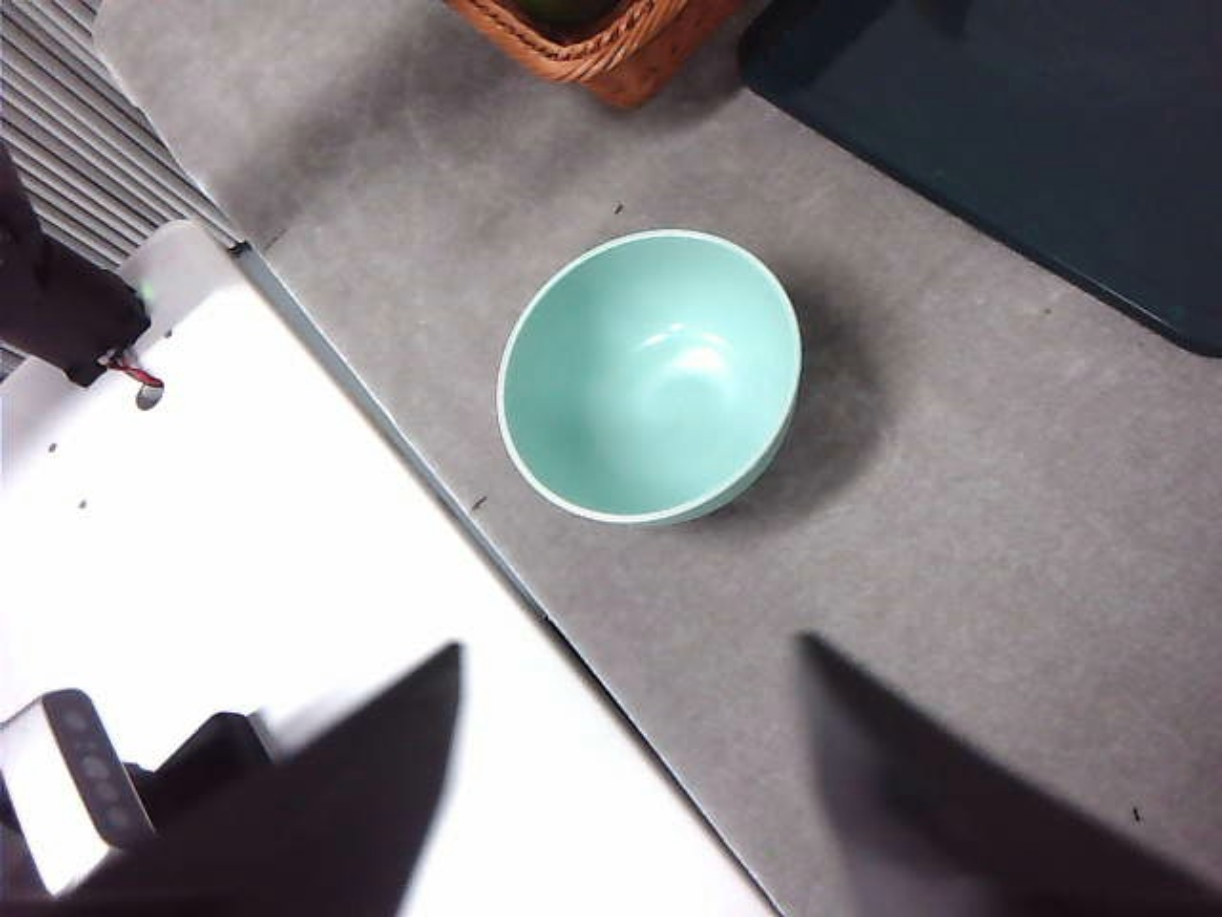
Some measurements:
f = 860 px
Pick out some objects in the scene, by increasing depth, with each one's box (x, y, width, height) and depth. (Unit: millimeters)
- dark tray: [741, 0, 481, 357], 349 mm
- mint green bowl: [498, 229, 304, 296], 377 mm
- brown wicker basket: [447, 0, 296, 107], 387 mm

